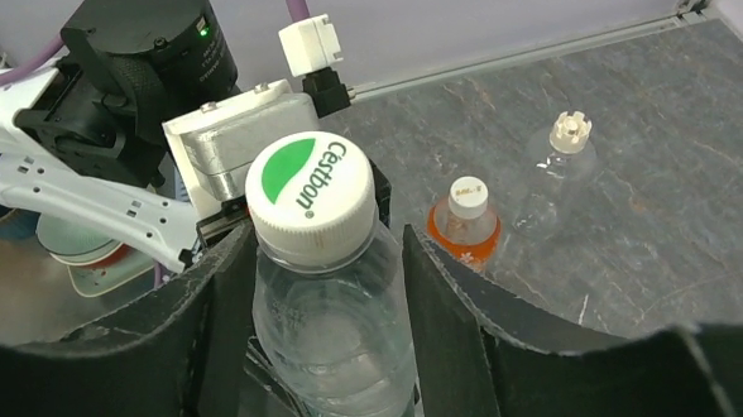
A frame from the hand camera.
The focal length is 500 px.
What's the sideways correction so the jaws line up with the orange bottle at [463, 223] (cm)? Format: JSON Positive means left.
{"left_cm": -10.7}
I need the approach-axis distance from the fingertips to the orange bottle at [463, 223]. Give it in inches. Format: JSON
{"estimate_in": 5.8}
